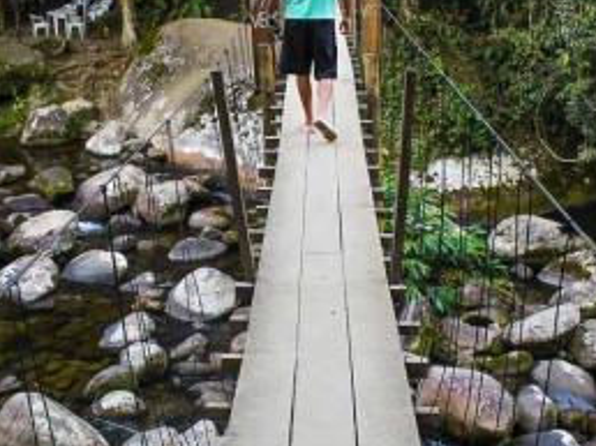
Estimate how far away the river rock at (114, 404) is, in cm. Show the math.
Opposite edges: (90, 406), (145, 406)
Physical size ~ 35.3 cm
Apparent size = 145 - 90 = 55 px
Focal length ~ 930 px
Distance from the camera = focal length * physical size / apparent size = 930 * 35.3 / 55 = 596.9 cm
